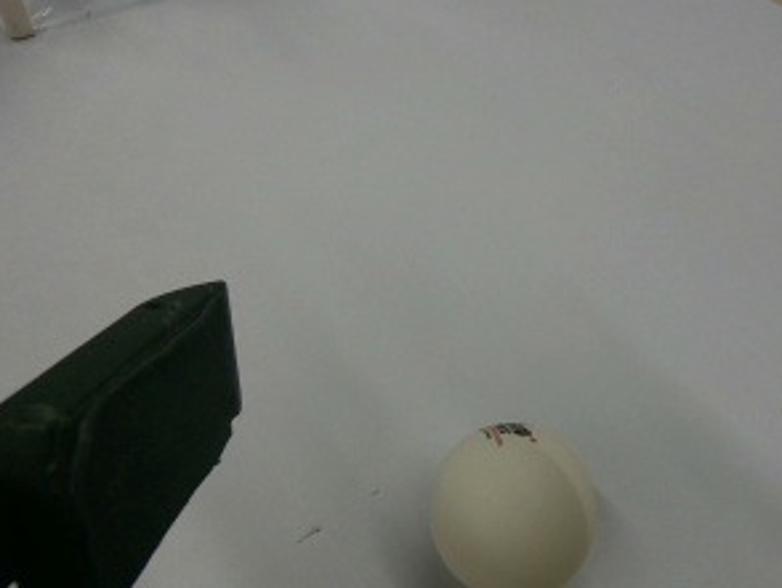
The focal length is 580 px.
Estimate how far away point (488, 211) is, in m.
0.22
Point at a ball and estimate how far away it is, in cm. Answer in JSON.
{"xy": [517, 509], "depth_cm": 12.2}
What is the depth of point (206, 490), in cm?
15.1
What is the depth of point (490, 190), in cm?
22.9
